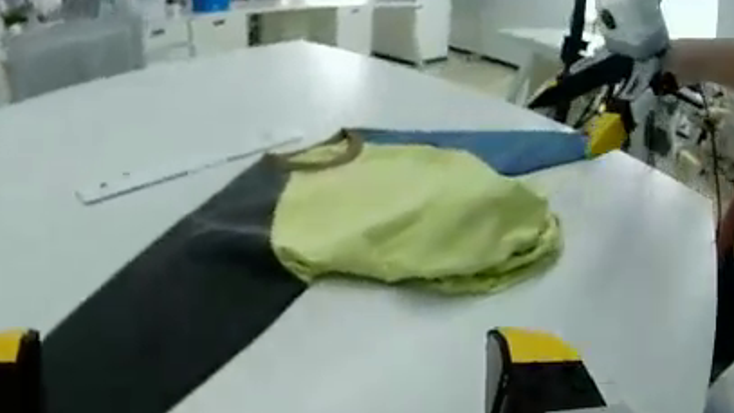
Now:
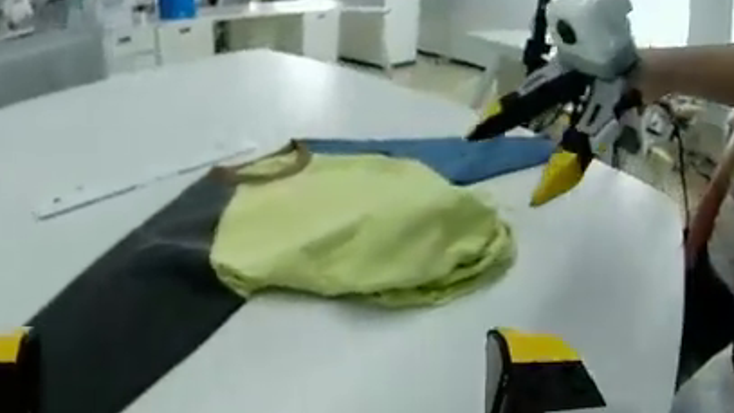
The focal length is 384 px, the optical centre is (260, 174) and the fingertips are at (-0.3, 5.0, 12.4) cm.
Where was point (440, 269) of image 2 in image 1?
[497, 257]
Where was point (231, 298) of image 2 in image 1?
[294, 283]
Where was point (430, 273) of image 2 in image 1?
[487, 260]
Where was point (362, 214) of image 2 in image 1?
[423, 201]
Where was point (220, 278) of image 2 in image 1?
[283, 263]
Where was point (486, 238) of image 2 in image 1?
[538, 228]
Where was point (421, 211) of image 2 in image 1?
[477, 200]
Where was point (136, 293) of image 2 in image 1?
[196, 276]
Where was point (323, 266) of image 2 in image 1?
[384, 252]
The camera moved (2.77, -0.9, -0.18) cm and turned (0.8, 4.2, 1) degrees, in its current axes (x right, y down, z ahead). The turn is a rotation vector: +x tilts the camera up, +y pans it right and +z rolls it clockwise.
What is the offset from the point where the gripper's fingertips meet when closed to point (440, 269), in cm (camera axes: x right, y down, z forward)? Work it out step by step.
Match in image 1: (497, 257)
Lens distortion: too large to triangulate
Estimated depth ~ 27.0 cm
Right of the camera ~ 14.1 cm
Down from the camera ~ 7.5 cm
Offset = (right, down, depth) - fingertips = (14.1, 7.5, 27.0) - (-0.3, 5.0, 12.4) = (14.4, 2.5, 14.6) cm
If I closed now, would that point be between the fingertips? no
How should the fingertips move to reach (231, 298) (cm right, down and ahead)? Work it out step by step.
Match in image 1: (294, 283)
Lens distortion: small
Corrected for the turn = (294, 283) rotated by (-0.8, -4.2, -1) degrees = (268, 288)
Parallax in x = 268 - 231 = 37 px
Pixels from centre = 268 - 260 = 8 px
Depth = (focal length * move right - pixels from centre * move ahead) / parallax = (384 * 2.77 - 8 * (-0.18)) / 37 = (1063.68 - (-1.44)) / 37 = 1065.12 / 37 = 28.8 cm
Right of the camera ~ -2.2 cm
Down from the camera ~ 9.7 cm
Offset = (right, down, depth) - fingertips = (-2.2, 9.7, 28.8) - (-0.3, 5.0, 12.4) = (-1.9, 4.7, 16.4) cm
If I closed now, would that point be between the fingertips? no
